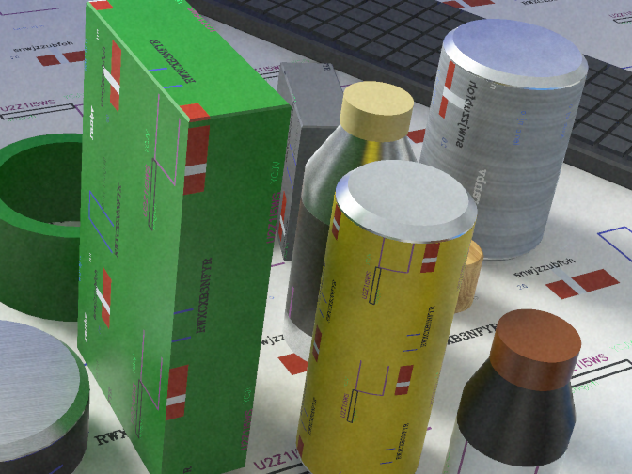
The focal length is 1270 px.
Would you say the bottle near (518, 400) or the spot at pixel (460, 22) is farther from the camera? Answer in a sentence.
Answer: In terms of distance to the camera, between the bottle near (518, 400) and the spot at pixel (460, 22) the larger belongs to the spot at pixel (460, 22).
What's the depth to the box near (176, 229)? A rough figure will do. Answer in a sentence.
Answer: The box near (176, 229) appears at a camera distance of 44cm.
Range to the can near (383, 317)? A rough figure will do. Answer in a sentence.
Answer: Measured from the camera, the can near (383, 317) is 47cm away.
